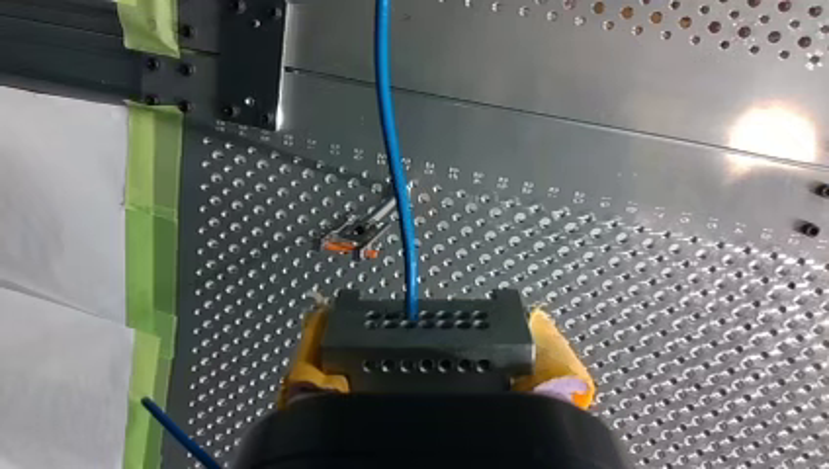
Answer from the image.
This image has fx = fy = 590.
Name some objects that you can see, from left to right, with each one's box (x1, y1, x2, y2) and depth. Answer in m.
1. white paper sheet: [0, 289, 133, 469], 0.608 m
2. white paper sheet: [0, 88, 127, 324], 0.531 m
3. green tape strip: [123, 104, 182, 469], 0.506 m

